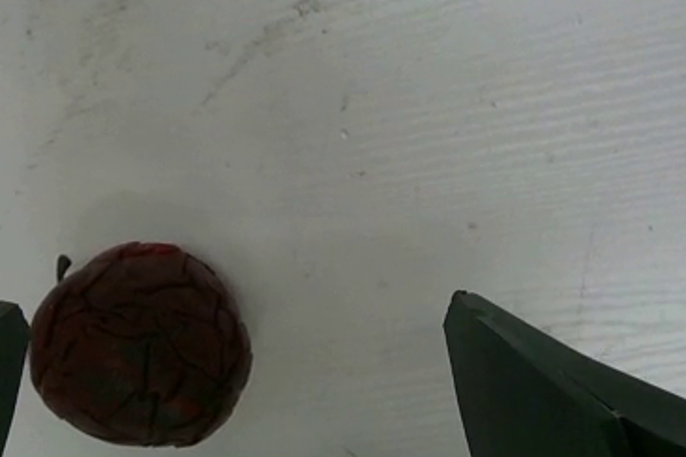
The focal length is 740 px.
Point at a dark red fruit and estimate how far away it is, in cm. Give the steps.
Position in the image: (139, 345)
Opposite edges: (140, 244), (140, 444)
Size in pixels = 444 - 244 = 200 px
Physical size: about 6.3 cm
Depth = focal length * physical size / size in pixels = 740 * 6.3 / 200 = 23.3 cm
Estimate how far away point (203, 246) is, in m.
0.27
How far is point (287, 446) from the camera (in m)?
0.27
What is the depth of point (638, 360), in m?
0.24
